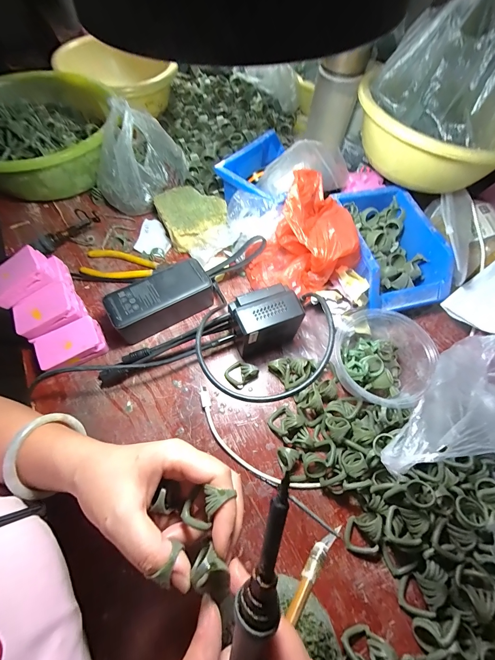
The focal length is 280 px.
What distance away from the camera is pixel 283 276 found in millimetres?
384

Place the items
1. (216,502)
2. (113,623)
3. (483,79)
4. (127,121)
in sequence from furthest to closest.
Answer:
(127,121)
(483,79)
(113,623)
(216,502)

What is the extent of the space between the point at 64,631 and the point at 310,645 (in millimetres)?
176

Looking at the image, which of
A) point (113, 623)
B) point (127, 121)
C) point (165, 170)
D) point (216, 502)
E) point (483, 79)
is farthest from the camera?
point (165, 170)

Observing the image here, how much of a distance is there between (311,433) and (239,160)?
420 mm

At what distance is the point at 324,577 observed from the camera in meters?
0.27

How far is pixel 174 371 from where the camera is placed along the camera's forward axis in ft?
1.16

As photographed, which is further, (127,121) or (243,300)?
(127,121)

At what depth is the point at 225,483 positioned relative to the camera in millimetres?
195

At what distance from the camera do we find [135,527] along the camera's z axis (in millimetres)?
177

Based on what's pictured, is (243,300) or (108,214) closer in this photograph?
(243,300)

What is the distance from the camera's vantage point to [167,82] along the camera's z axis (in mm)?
568

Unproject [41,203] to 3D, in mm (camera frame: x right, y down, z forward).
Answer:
(-345, -212, 471)

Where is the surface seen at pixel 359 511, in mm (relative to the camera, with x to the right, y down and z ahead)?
(117, 188, 292)

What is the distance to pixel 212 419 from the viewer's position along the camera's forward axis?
12.98 inches

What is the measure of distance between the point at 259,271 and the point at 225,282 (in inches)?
2.09

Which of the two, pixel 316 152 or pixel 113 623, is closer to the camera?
pixel 113 623

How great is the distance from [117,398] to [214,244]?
0.834 ft

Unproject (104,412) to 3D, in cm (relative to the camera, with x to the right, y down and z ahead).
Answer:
(-17.0, 9.8, 33.3)

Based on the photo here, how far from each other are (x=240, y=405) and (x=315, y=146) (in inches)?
13.50

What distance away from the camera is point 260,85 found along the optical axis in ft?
1.90

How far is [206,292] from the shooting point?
15.14 inches

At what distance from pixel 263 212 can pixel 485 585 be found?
45.9 centimetres
